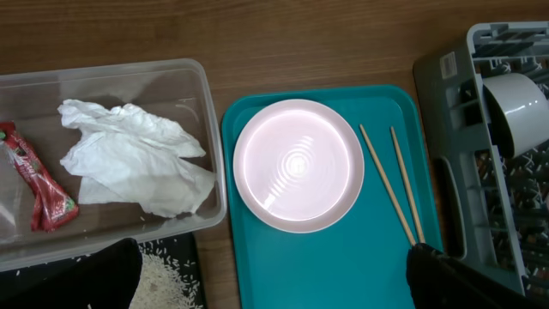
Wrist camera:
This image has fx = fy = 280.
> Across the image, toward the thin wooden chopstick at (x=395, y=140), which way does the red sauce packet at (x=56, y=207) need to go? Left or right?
Right.
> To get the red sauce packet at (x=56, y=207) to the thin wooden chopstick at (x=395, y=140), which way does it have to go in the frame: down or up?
Up.
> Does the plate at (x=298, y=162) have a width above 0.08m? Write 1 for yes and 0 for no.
1
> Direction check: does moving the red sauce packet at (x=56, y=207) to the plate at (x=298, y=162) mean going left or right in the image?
Right.
